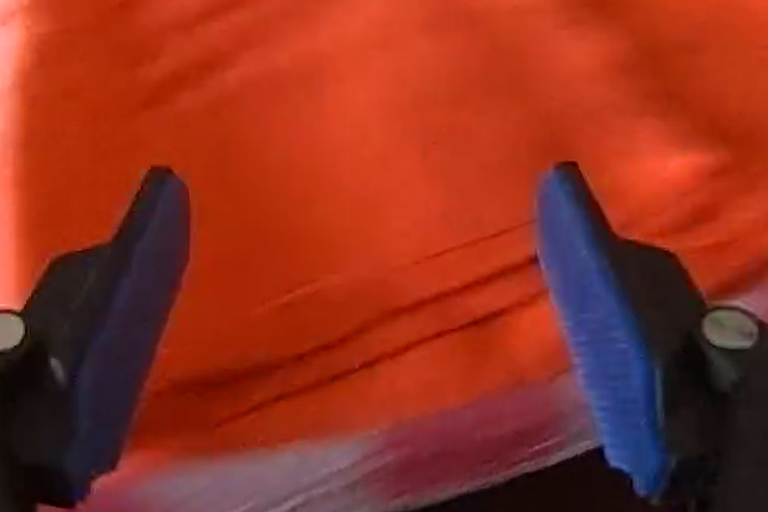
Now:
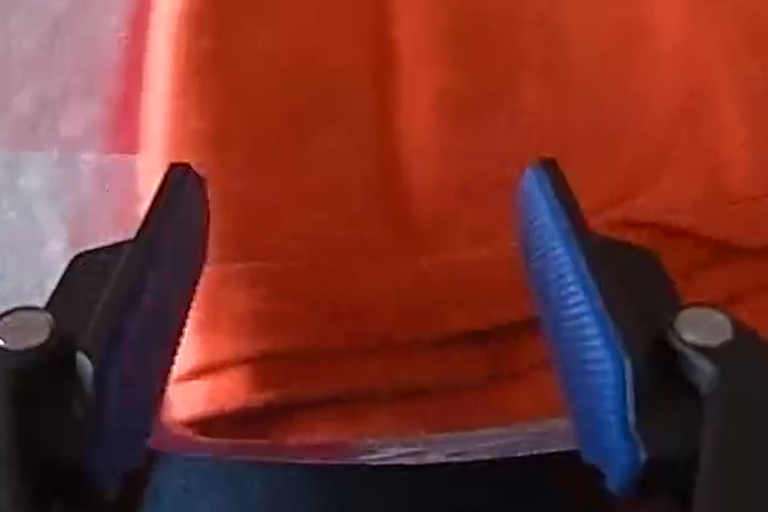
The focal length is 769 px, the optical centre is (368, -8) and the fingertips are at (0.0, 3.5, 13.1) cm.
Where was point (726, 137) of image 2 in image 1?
[463, 208]
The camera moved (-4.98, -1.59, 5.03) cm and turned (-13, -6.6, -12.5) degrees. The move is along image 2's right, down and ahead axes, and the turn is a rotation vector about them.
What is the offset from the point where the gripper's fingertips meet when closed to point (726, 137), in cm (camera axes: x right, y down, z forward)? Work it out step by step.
Match in image 1: (463, 208)
Lens distortion: too large to triangulate
Depth ≈ 16.2 cm
Right of the camera ≈ 8.3 cm
Down from the camera ≈ 3.4 cm
From the fingertips = (right, down, depth) - fingertips = (8.3, 3.4, 16.2) - (0.0, 3.5, 13.1) = (8.3, -0.1, 3.1) cm
Between the fingers? no
